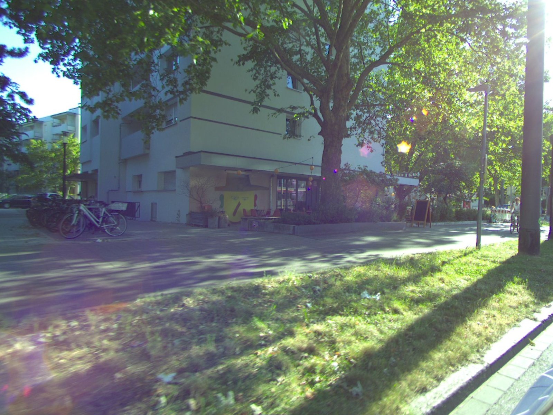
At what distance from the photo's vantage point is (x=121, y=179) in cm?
2374

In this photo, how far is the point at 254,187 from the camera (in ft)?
61.1

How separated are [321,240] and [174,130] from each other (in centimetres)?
1122

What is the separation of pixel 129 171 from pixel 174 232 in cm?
1440

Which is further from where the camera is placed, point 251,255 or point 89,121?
point 89,121

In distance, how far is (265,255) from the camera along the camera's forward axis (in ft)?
23.4

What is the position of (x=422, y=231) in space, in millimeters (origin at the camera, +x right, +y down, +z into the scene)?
(5772, 926, 13579)

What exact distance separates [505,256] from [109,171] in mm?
22796

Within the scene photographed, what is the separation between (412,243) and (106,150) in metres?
20.7

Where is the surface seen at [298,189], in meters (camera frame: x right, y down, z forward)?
(1.41, -1.10, 21.95)

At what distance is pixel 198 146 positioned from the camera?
16457mm

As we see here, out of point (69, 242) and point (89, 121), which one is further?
point (89, 121)

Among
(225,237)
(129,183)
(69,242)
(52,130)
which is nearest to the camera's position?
(69,242)

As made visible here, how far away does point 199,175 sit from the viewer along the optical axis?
54.2 feet

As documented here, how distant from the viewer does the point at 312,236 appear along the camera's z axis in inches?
420

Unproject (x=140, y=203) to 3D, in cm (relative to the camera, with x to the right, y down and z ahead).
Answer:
(-855, -22, 2164)

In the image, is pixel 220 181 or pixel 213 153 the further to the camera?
pixel 220 181

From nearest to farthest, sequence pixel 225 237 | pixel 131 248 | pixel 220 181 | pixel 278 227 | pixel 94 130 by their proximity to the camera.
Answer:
pixel 131 248 < pixel 225 237 < pixel 278 227 < pixel 220 181 < pixel 94 130

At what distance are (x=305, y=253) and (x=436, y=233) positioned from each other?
793 cm

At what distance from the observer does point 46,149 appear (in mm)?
51235

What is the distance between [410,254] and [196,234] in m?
5.88

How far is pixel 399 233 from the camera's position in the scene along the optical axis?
41.4 feet

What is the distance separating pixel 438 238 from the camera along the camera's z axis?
11.8m
